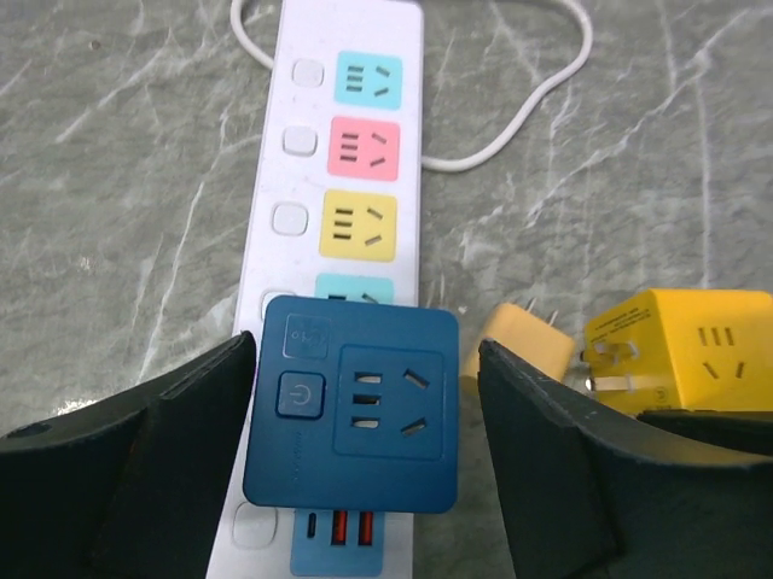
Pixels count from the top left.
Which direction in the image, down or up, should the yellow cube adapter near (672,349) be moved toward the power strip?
up
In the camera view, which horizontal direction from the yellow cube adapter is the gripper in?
left
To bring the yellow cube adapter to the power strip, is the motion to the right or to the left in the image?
left
